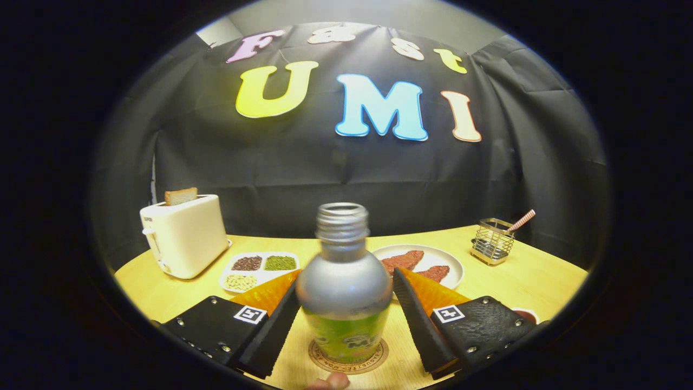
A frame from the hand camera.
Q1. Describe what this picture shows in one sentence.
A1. A fisheye view shows a gripper's two jaws around a silver and green bottle on a wooden table, with food items, a toaster and a dark backdrop bearing colorful letters behind it.

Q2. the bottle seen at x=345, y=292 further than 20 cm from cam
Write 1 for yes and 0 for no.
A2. 0

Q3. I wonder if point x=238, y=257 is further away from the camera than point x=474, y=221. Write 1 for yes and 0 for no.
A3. 0

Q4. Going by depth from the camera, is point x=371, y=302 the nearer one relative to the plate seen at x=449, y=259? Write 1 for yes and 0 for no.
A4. 1

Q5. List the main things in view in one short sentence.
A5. There is a bottle on a coaster, a toaster with bread, a divided tray of beans or grains, a plate of meat-like pieces, a wire basket, gripper jaws and colorful letters.

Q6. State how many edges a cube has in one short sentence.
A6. A cube has twelve edges.

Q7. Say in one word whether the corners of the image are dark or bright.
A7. Dark

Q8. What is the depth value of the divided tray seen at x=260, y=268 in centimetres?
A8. 28.7

